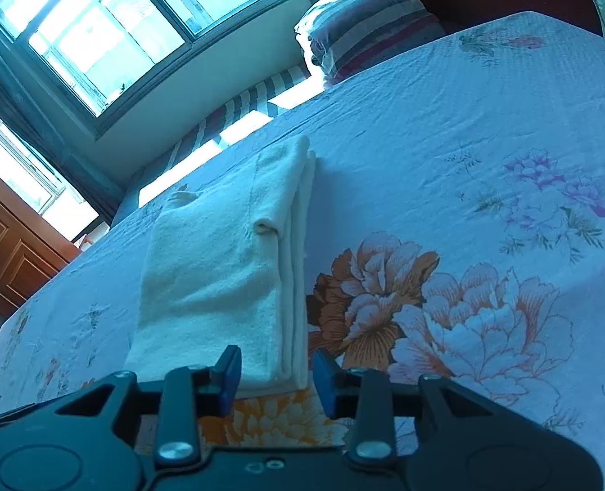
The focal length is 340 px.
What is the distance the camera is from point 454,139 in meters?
0.281

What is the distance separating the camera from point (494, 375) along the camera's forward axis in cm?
14.7

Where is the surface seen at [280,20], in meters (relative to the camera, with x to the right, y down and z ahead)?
(-0.095, -1.276, 1.572)

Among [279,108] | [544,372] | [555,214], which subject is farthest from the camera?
[279,108]

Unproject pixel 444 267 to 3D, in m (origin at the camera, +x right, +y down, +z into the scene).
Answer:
(0.094, 0.013, 0.206)

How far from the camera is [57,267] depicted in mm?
2357

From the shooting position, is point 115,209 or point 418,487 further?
point 115,209

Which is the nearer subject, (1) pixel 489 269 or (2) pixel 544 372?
(2) pixel 544 372

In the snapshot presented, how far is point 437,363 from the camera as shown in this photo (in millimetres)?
168

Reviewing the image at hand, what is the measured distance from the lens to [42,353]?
47.2cm

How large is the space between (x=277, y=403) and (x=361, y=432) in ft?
0.495

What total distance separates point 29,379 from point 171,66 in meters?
1.816

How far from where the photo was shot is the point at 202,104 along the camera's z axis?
1.844m

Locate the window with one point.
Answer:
[92,38]

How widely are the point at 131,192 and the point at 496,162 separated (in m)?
1.947

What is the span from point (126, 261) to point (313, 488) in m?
0.530

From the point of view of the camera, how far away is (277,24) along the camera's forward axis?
1.587 m

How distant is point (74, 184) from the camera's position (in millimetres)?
1864
